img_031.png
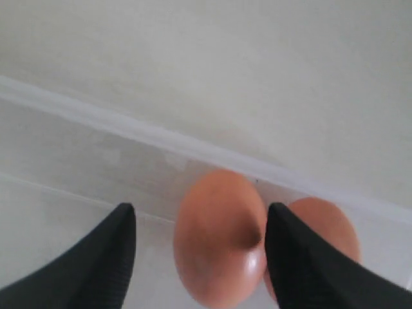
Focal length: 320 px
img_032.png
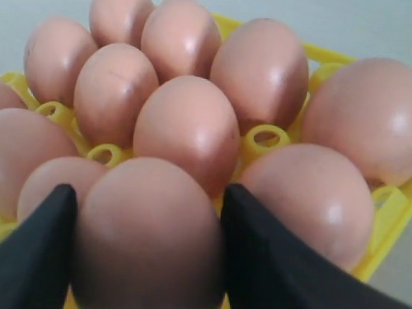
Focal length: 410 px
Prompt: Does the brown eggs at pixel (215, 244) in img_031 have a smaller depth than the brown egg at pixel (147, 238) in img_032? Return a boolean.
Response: False

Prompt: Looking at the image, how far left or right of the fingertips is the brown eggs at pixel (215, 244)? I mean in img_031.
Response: Right 0.5 cm.

